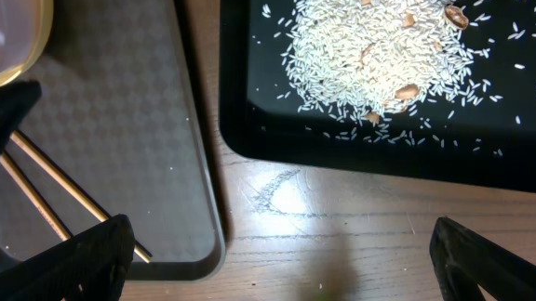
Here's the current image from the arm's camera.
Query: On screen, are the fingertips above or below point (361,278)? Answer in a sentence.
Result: In the photo, the fingertips are above point (361,278).
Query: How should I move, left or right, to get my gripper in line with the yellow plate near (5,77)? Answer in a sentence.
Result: To reach the yellow plate, the hand has to go left.
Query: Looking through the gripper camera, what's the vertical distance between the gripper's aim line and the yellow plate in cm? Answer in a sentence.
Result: The gripper-frame vertical offset from the gripper line to the yellow plate comes out to 1.0 cm up.
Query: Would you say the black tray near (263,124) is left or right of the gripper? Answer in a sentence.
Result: Relative to the end effector, the black tray near (263,124) falls on the left.
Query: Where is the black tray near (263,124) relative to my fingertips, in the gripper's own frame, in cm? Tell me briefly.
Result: It's 1.3 cm left, 2.8 cm down and 16.3 cm forward.
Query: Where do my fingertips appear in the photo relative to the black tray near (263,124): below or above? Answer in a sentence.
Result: In the photo, the fingertips are below the black tray near (263,124).
